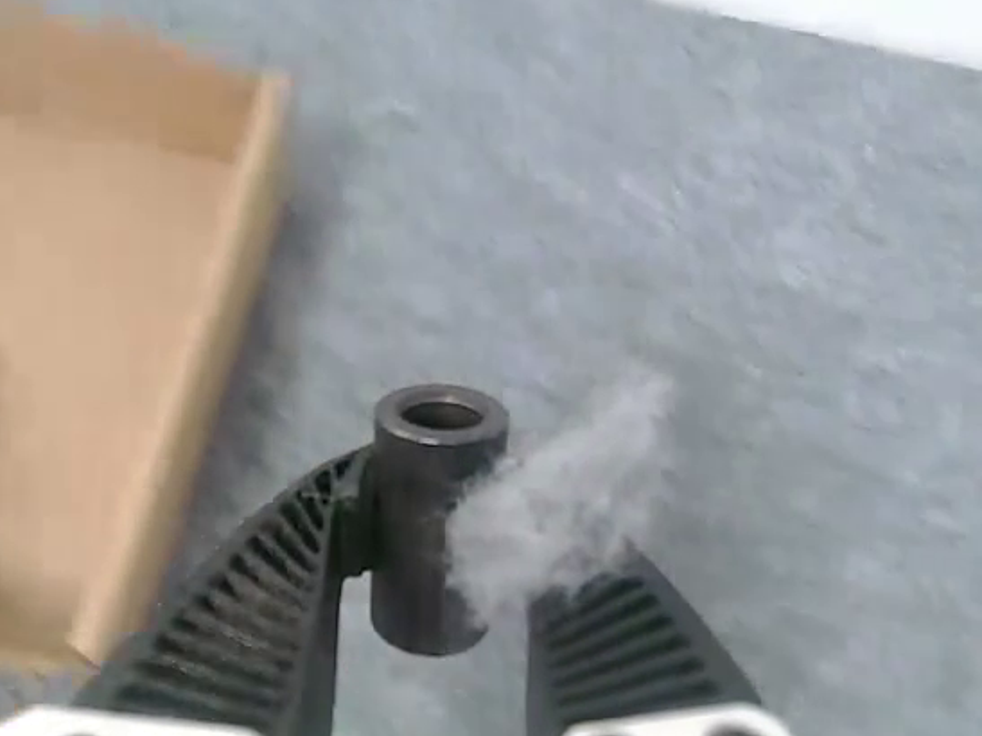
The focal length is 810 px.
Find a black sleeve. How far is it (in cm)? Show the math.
Location: (424, 516)
Edges: (414, 652), (445, 385)
Size in the image = √((445 - 414)² + (652 - 385)²) = 269 px
Real size ≈ 4.1 cm
Distance = focal length · real size / size in the image = 810 · 4.1 / 269 = 12.3 cm
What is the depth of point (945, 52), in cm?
43.3
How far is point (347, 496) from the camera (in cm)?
11.6
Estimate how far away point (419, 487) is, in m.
0.11
